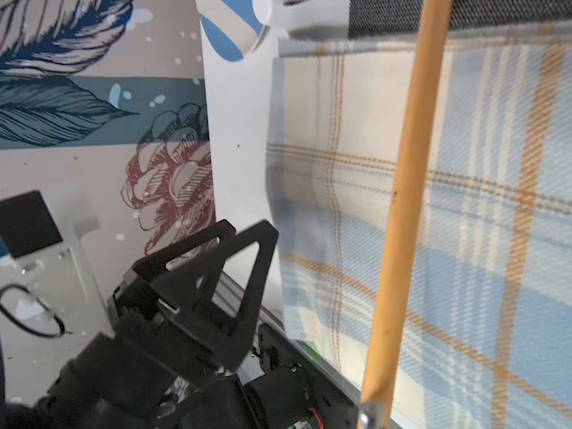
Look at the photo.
1. Could you check which is nearer to the camera, the spot at pixel (125, 375) or the spot at pixel (97, 6)?
spot at pixel (125, 375)
2. Tell me how far into the scene the spot at pixel (73, 212) sits, measured from the camera. Answer in centimeters. A rough figure will do. Digits only.
26
3. Tell me how far into the scene the spot at pixel (167, 377) sits, measured from the camera. Answer in centimeters. A rough figure will do. Digits only.
26
4. Quick check: how far is the spot at pixel (125, 375) from the spot at pixel (97, 6)? Answer in centimeters. A rough figure will do. Digits only.
47
5. Please estimate how far the spot at pixel (147, 268) lies from the spot at pixel (19, 204). Answer in centimeters. A rough figure will do. Digits only.
10
6. Give me the depth of the spot at pixel (477, 114). Answer in centimeters. A rough figure will do. Digits only.
19
7. What's the z-distance of the spot at pixel (147, 268) from the camera? Answer in centimeters. A rough figure will do. Digits only.
33
